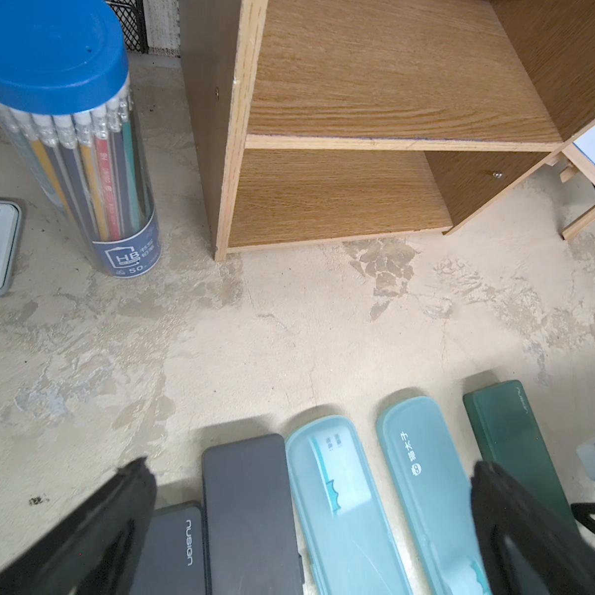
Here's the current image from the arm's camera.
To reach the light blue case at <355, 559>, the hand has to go right.
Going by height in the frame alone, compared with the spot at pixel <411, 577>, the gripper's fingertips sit higher.
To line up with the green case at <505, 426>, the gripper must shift right.
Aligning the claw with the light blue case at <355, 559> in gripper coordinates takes 3 centimeters to the right and 23 centimeters down.
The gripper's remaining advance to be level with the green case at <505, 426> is 20 centimeters.
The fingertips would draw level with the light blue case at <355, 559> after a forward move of 9 centimeters.
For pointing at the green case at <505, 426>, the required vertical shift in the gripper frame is down.
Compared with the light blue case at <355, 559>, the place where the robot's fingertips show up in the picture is higher.
